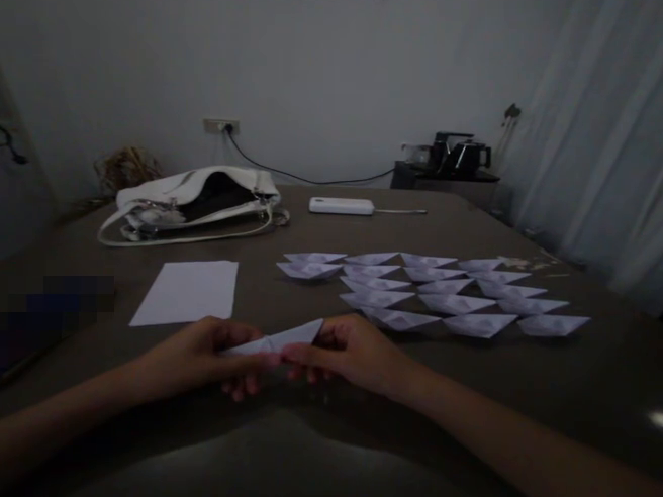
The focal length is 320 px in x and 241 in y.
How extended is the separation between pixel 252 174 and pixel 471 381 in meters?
0.62

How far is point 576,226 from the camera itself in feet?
4.01

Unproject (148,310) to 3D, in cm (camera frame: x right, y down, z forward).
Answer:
(-21.0, 9.3, 38.1)

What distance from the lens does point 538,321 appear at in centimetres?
39.1

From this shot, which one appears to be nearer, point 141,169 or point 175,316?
point 175,316

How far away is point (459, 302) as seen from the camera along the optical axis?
420mm

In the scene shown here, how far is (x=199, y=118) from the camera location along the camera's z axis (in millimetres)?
1358

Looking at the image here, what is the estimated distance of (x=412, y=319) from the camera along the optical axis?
37.8 cm

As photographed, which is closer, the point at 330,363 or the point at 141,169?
the point at 330,363

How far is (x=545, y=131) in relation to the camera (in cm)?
134.6

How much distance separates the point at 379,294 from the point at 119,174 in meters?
1.41

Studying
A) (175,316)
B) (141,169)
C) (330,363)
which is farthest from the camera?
(141,169)

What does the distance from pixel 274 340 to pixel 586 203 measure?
138.4 cm

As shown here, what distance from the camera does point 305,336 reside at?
0.964 feet

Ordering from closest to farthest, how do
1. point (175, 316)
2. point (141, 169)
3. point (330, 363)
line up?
point (330, 363) → point (175, 316) → point (141, 169)

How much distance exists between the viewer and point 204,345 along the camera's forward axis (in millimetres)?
272

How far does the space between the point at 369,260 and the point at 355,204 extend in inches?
11.15

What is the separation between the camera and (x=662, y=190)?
90.9 centimetres

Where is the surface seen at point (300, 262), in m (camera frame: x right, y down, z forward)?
(-0.047, 0.025, 0.483)

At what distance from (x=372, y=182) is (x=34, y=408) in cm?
150.5

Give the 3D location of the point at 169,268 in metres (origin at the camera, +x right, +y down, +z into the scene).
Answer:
(-0.235, 0.037, 0.472)

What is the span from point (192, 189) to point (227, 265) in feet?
0.79
